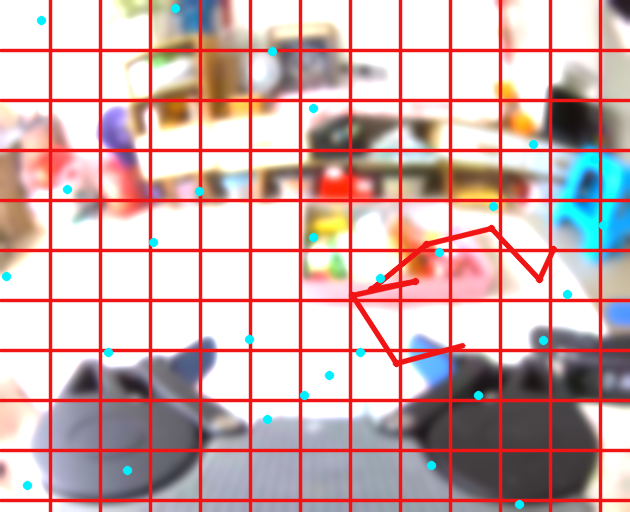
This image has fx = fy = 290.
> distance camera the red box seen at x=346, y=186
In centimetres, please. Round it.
117 cm
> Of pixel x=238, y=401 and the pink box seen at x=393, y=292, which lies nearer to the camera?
Pixel x=238, y=401
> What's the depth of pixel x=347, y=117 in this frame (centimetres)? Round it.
99 cm
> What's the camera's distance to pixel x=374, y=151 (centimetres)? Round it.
108 cm
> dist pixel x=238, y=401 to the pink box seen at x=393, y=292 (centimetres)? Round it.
21 cm
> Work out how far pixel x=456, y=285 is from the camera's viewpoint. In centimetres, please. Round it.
33 cm
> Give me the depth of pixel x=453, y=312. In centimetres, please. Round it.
33 cm
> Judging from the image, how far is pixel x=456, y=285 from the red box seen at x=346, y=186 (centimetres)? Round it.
92 cm
